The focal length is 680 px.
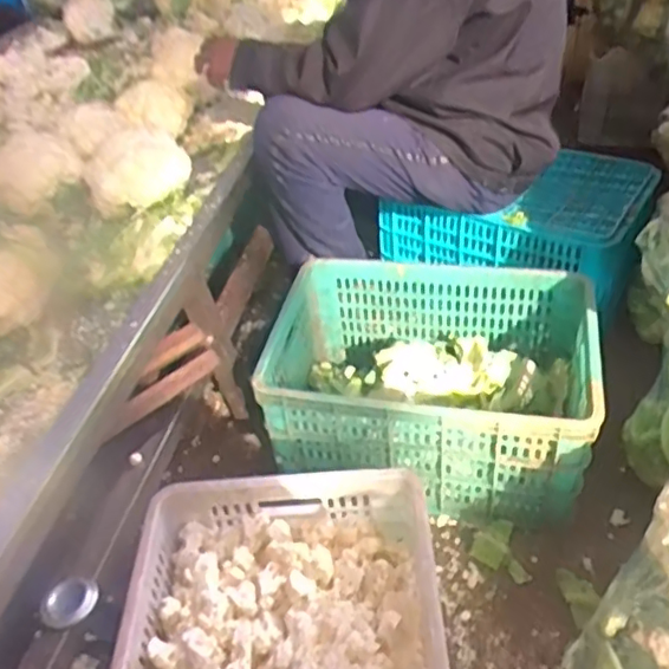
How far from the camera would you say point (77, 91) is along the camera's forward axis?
1954mm

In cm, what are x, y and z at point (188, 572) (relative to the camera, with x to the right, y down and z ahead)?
(-18.1, 29.6, 83.8)

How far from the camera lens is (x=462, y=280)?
1.261m

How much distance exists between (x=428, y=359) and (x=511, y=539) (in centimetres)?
34.7

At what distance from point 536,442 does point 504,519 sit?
7.41 inches

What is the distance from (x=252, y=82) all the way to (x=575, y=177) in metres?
0.708

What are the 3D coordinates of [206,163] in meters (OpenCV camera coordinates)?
(-0.280, -0.373, 1.475)

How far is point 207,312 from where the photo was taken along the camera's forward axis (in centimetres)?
122.0

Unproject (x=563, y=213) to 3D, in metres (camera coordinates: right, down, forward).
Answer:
(0.445, -0.236, 1.314)

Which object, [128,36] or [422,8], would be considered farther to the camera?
[128,36]

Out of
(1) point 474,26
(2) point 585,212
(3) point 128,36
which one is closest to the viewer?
(1) point 474,26

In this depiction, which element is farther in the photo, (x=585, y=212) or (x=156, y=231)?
(x=585, y=212)

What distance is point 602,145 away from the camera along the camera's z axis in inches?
86.44

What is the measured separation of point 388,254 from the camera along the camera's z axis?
1570mm

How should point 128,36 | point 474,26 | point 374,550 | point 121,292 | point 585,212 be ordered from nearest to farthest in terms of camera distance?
point 374,550, point 121,292, point 474,26, point 585,212, point 128,36

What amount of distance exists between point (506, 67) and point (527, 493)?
2.367 feet

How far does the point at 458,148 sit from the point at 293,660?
35.48 inches

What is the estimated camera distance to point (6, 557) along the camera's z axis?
65.5 centimetres

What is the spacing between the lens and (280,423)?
107.1 centimetres

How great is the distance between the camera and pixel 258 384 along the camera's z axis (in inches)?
40.38

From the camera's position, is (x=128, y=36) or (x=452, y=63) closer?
(x=452, y=63)

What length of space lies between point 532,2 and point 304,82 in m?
0.406

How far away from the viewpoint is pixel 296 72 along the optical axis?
47.31 inches
